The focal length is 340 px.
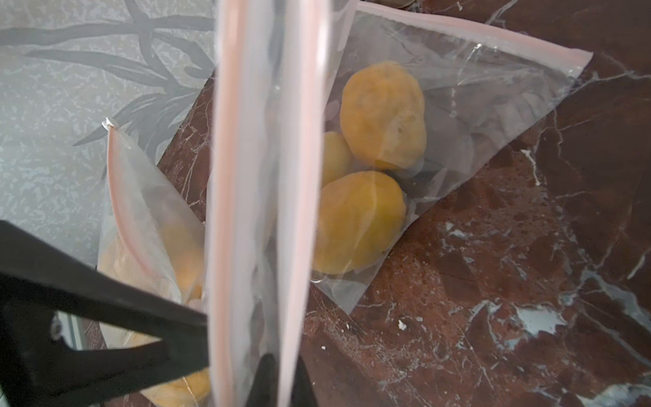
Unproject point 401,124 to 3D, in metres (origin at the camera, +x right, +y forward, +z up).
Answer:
(0.053, 0.257, 0.055)

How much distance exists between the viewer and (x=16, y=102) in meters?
0.449

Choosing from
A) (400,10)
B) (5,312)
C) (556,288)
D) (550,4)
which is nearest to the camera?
(5,312)

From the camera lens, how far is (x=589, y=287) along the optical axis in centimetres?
21.1

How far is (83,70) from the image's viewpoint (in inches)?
19.39

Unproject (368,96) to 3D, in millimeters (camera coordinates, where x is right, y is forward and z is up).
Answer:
(31, 267, 78)

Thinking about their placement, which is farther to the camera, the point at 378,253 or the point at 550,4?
the point at 550,4

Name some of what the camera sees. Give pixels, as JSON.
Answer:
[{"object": "hanging bag", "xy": [255, 131]}]

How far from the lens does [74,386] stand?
4.22 inches

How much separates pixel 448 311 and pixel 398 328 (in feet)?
0.116

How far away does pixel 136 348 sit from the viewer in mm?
110

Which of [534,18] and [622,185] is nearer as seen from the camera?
[622,185]

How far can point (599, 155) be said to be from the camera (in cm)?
22.9

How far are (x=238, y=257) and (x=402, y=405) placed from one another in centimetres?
20.6

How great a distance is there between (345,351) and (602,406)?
140mm

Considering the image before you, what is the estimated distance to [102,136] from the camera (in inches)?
21.47

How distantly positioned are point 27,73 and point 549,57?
635 millimetres

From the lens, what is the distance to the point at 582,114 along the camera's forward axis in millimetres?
242
